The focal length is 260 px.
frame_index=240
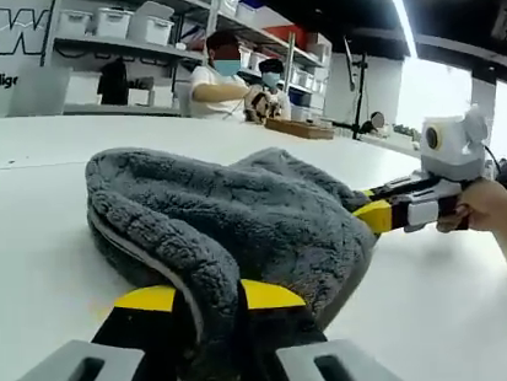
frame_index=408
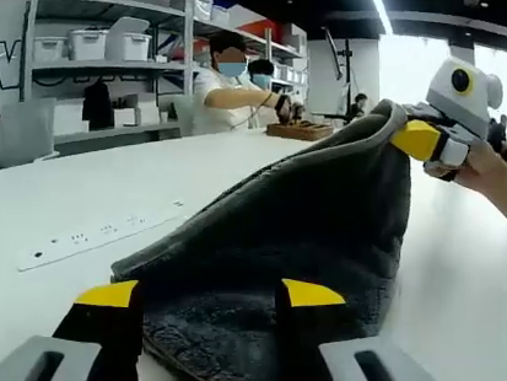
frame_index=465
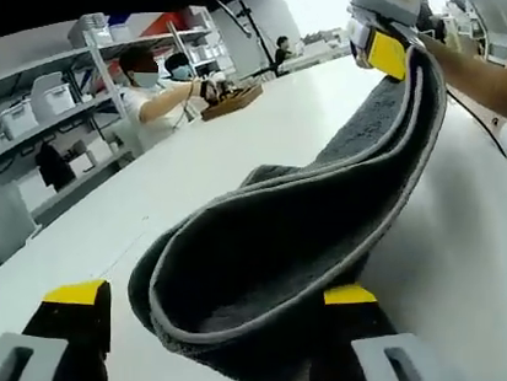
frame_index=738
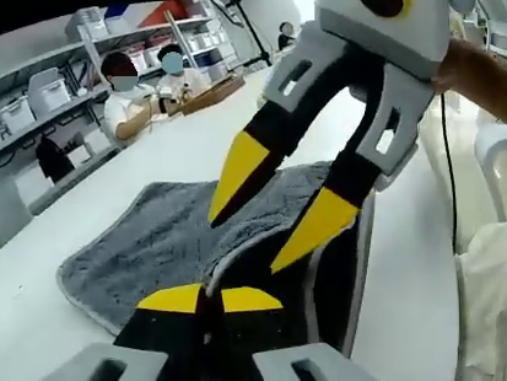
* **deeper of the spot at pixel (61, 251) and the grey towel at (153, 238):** The spot at pixel (61, 251).
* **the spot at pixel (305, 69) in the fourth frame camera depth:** 0.13 meters.
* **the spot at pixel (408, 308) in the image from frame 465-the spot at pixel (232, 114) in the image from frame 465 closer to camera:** The spot at pixel (408, 308) in the image from frame 465.
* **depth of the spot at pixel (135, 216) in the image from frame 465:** 0.50 meters.
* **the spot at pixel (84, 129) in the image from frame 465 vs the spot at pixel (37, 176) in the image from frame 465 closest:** The spot at pixel (37, 176) in the image from frame 465.
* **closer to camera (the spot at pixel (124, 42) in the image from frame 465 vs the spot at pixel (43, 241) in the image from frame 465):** The spot at pixel (43, 241) in the image from frame 465.
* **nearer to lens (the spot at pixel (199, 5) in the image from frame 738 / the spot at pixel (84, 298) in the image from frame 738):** The spot at pixel (84, 298) in the image from frame 738.
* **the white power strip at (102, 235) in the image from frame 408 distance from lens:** 0.29 meters.
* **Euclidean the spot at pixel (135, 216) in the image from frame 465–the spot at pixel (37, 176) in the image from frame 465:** 1.93 meters.
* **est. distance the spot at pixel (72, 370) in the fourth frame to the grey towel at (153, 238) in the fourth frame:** 0.25 meters.
